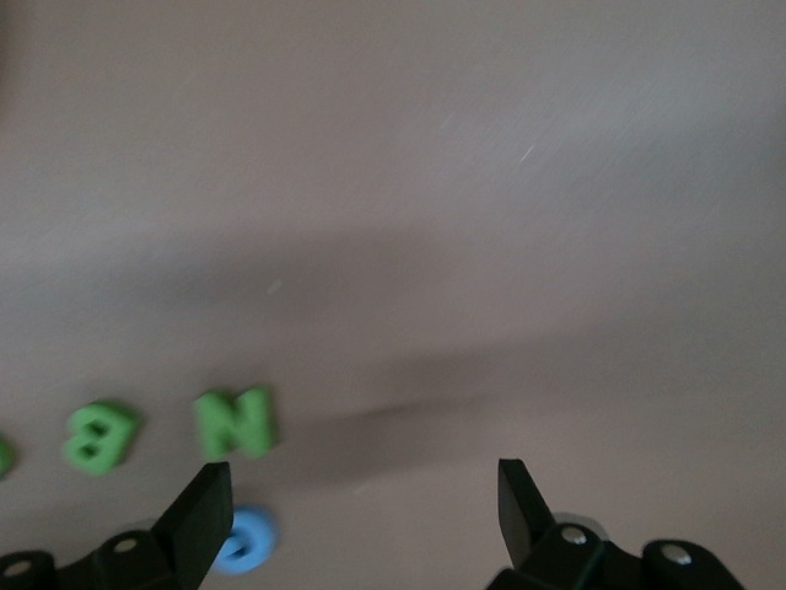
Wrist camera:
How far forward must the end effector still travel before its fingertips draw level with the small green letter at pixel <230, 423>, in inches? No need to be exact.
Something like 2 inches.

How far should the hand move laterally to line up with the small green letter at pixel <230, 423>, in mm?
Maybe 64 millimetres left.

